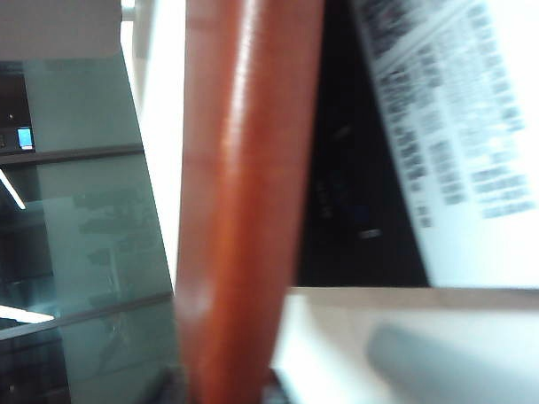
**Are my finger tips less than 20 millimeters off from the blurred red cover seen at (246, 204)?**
No.

